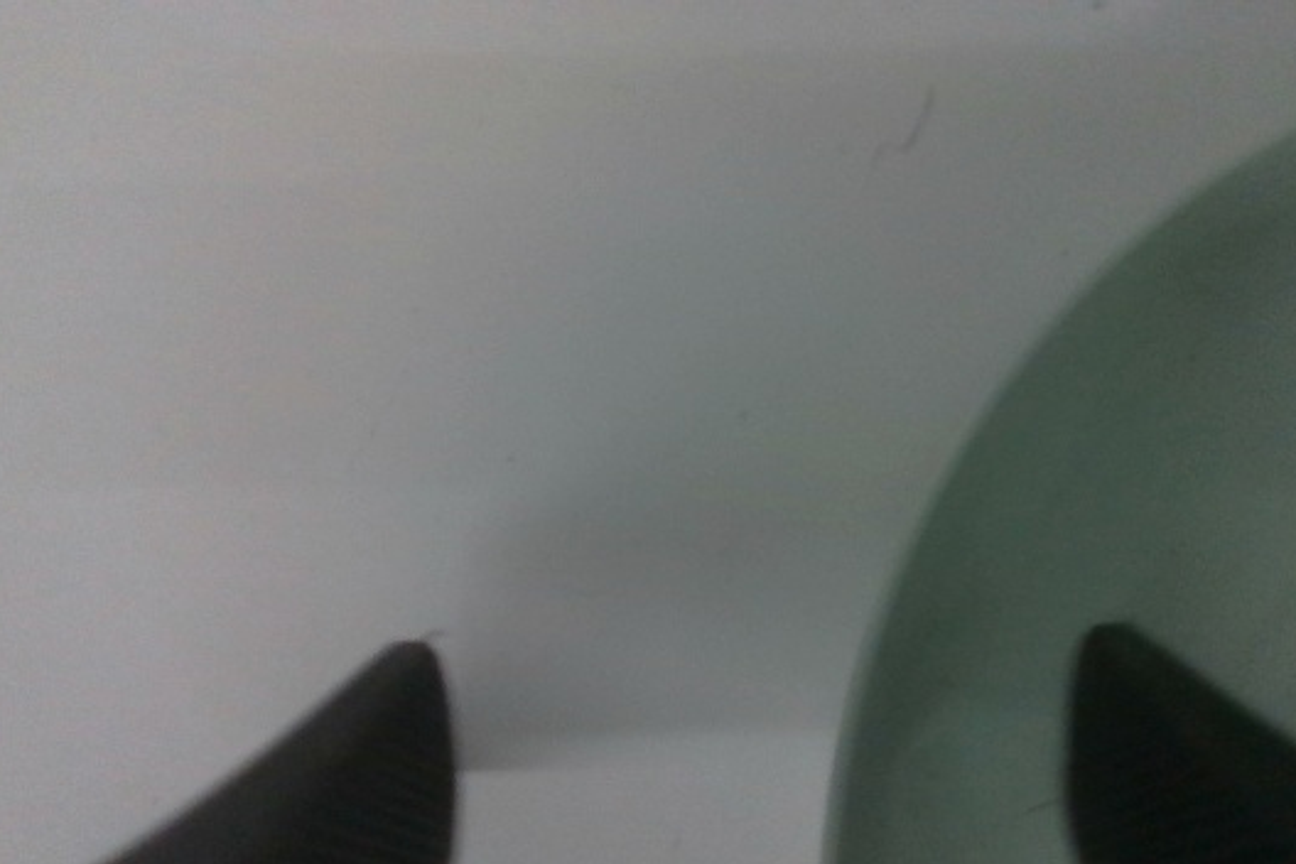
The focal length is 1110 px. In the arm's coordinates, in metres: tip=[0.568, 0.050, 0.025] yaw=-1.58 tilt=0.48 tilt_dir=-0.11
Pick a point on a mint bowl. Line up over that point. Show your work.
Mint bowl: pixel (1216, 443)
Spot straight below the gripper: (746, 706)
Gap right in the image ≈ 0.062 m
Gap up in the image ≈ 0.032 m
Image right, in the arm's axes = (cos(yaw), sin(yaw)) = (cos(-1.58), sin(-1.58)) = (-0.009, -1.000)
Image up, in the arm's axes = (-sin(yaw), cos(yaw)) = (1.000, -0.009)
Move = gap right × image right + gap up × image up = 0.062 × (-0.009, -1.000) + 0.032 × (1.000, -0.009) = (0.031, -0.062) m
Target = tip + move = (0.568, 0.050) + (0.031, -0.062) = (0.599, -0.012) m
Distance to move = √(0.031² + (-0.062)²) = 0.069 m
Lined up to begin with (within 0.02 m)? 0.069 ≥ 0.02, so no
